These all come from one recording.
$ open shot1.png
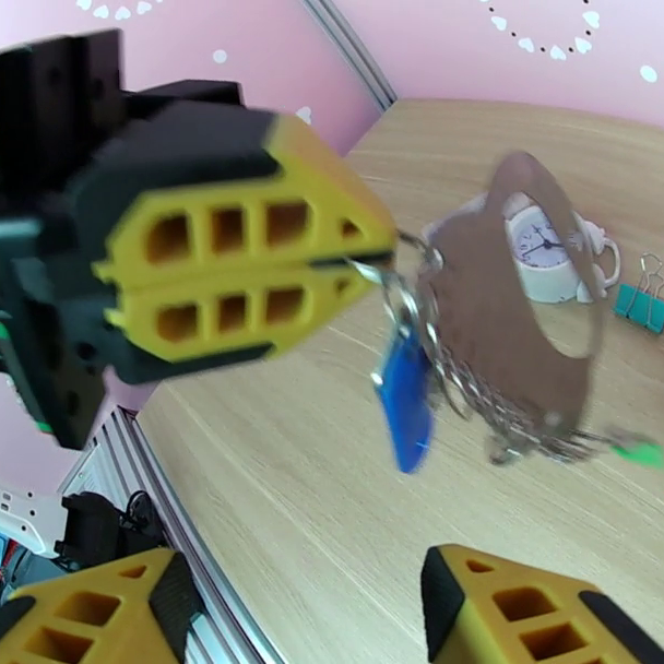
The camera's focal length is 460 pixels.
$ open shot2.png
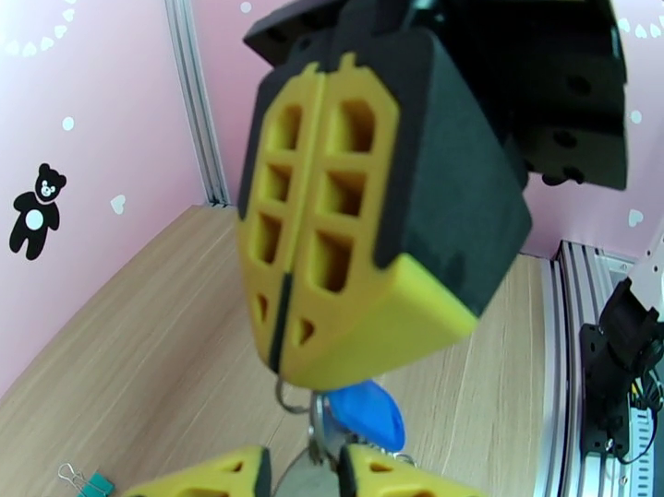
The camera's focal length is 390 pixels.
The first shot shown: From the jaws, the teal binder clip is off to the right as seen in the photo.
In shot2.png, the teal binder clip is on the left.
